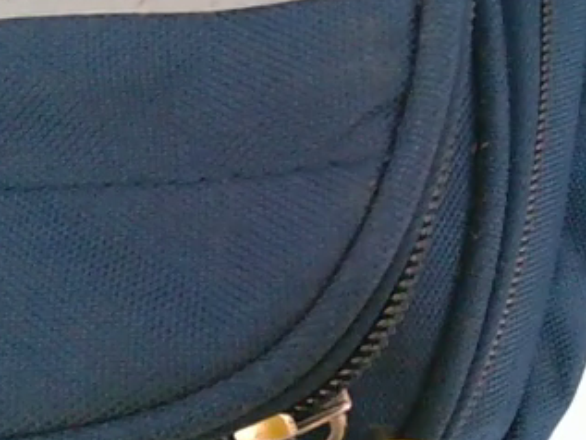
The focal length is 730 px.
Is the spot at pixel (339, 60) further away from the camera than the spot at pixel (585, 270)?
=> No.
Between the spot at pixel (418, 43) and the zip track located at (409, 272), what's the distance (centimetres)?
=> Approx. 2.5 centimeters.
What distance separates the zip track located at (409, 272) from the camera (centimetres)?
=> Approx. 8.0 centimeters.
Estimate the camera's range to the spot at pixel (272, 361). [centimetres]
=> Approx. 7.6 centimeters.
